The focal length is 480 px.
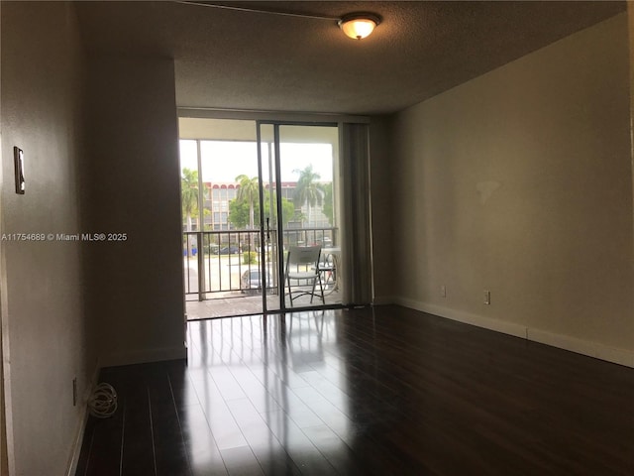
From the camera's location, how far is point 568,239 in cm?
341

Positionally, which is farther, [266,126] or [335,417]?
[266,126]

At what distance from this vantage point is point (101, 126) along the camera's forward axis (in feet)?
11.2

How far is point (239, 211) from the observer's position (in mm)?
7227

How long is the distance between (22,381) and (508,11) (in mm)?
3038

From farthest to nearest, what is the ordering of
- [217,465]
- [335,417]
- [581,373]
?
1. [581,373]
2. [335,417]
3. [217,465]

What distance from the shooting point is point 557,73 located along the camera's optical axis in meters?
3.44

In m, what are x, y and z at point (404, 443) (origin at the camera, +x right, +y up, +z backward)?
(0.38, -0.89, -2.08)

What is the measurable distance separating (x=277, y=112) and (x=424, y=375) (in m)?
3.36

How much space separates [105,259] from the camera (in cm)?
343

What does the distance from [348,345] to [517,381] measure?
136 centimetres

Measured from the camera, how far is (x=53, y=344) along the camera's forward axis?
1666mm

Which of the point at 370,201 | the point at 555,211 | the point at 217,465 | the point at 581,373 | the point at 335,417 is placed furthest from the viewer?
the point at 370,201

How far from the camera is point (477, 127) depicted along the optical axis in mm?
4277

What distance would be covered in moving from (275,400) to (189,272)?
4352 millimetres

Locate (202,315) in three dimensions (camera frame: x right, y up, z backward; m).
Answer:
(-1.28, -0.87, -5.36)

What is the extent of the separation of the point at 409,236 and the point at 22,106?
451 cm

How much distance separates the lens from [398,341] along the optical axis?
3863mm

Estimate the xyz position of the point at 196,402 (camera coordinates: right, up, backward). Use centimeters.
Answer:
(-67, -92, -266)

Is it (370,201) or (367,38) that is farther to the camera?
(370,201)

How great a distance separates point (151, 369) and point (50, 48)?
2.24 m

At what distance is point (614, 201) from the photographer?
121 inches

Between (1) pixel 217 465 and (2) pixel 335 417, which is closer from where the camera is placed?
(1) pixel 217 465
